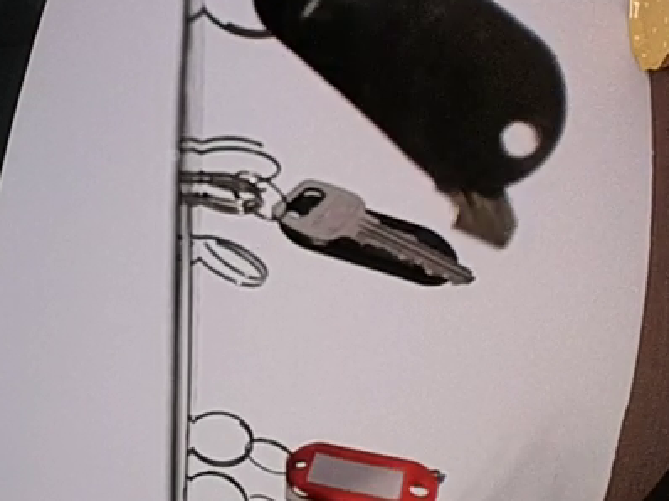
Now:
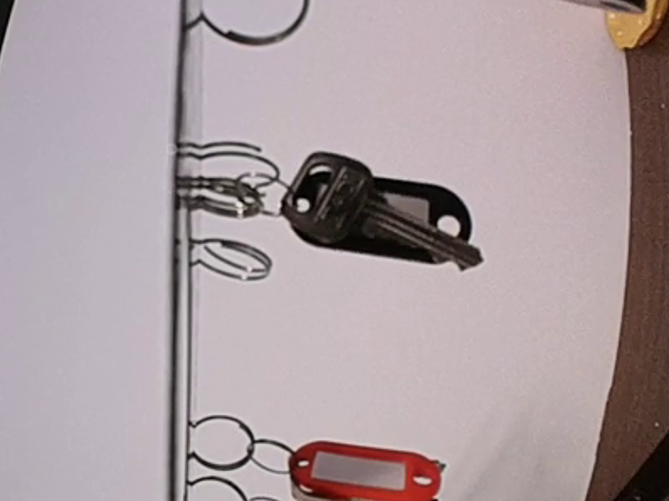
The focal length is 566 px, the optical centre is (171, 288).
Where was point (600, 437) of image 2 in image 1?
[616, 454]
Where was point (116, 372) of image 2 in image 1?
[137, 376]
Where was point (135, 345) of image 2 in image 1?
[156, 349]
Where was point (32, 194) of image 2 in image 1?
[58, 195]
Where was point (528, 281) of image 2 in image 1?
[549, 297]
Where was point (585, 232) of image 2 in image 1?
[606, 251]
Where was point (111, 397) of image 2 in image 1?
[130, 401]
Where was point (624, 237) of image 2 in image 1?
[644, 256]
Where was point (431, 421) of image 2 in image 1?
[449, 433]
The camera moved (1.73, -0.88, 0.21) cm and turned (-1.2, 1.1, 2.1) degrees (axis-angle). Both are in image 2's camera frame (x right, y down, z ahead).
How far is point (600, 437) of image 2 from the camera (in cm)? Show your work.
In image 1: (616, 454)
Lens distortion: too large to triangulate
Estimated depth: about 52.5 cm
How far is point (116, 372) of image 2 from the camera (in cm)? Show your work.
In image 1: (137, 376)
Lens distortion: small
Without the rotation = (137, 376) rotated by (1.2, -1.1, -2.1) degrees = (129, 365)
Disparity in x = 129 - 116 = 13 px
Pixels from centre = 129 - 171 = -42 px
Depth = (focal length * move right - pixels from centre * move ahead) / disparity = (566 * 1.73 - (-42) * 0.21) / 13 = (979.18 - (-8.82)) / 13 = 988 / 13 = 76.0 cm
